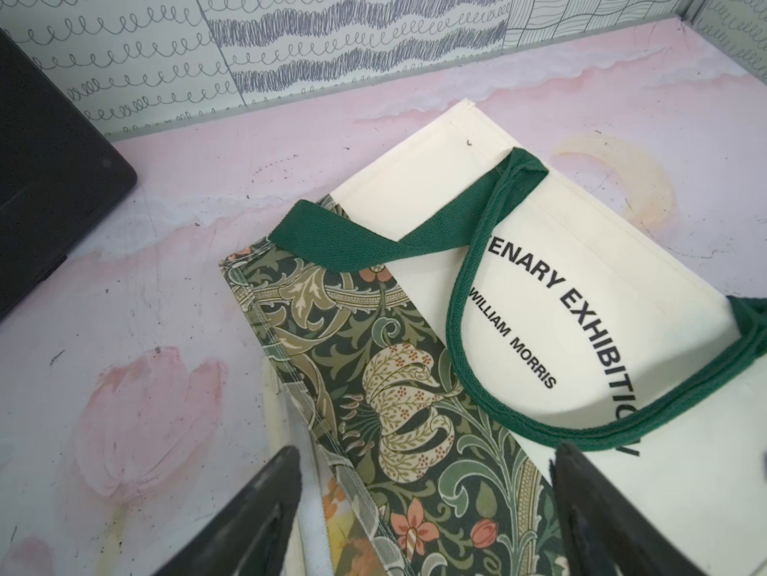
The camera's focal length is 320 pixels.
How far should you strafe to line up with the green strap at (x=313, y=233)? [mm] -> My estimate is 101 mm left.
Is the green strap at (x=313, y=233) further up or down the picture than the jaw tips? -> The green strap at (x=313, y=233) is further up in the picture.
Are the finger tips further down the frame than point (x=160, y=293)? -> Yes.
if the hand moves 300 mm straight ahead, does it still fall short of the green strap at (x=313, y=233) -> No
